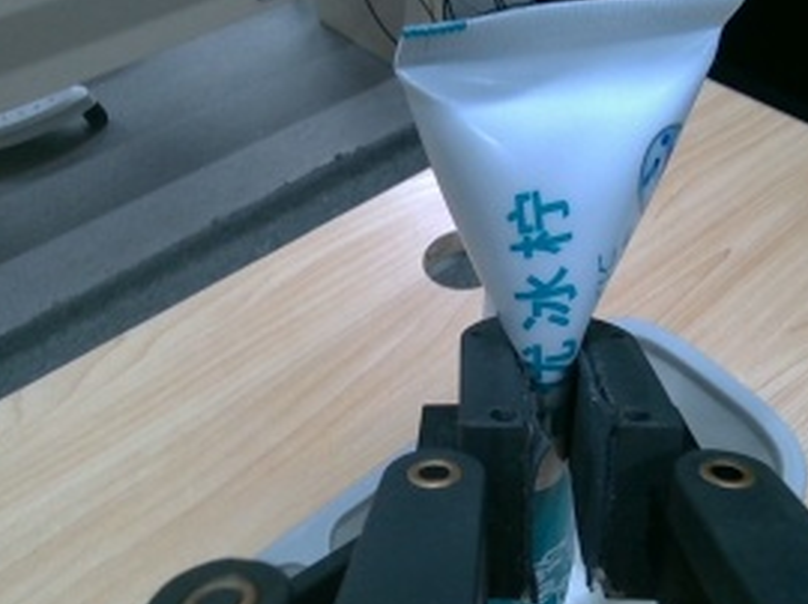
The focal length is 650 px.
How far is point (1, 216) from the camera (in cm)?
139.7
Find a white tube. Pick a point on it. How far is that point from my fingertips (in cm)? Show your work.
Where the fingertips would meet: at (531, 378), depth ≈ 11.4 cm
White tube: at (552, 88), depth ≈ 7.6 cm
Ahead = object depth − fingertip depth = 7.6 − 11.4 = -3.8 cm
Right of the fingertips ≈ -0.1 cm
Down from the fingertips ≈ -3.6 cm
Distance = √(ahead² + right² + down²) = √((-3.8)² + (-0.1)² + (-3.6)²) = 5.2 cm
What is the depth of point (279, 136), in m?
1.517
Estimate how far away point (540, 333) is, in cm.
9.1
